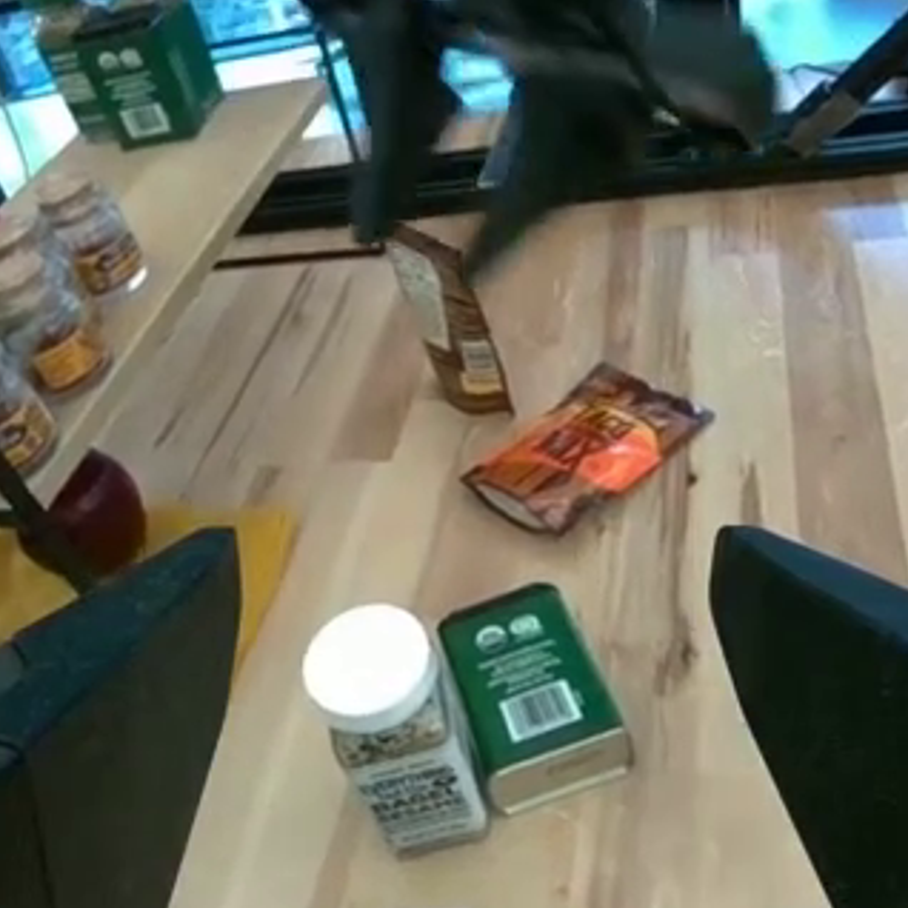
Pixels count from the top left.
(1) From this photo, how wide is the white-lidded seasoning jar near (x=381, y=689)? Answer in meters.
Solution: 0.047m
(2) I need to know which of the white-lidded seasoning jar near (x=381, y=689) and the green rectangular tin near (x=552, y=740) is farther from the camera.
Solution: the green rectangular tin
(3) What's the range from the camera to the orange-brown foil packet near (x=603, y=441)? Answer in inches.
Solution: 19.7in
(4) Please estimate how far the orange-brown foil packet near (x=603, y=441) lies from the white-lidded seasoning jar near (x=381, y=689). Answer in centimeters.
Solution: 24.0cm
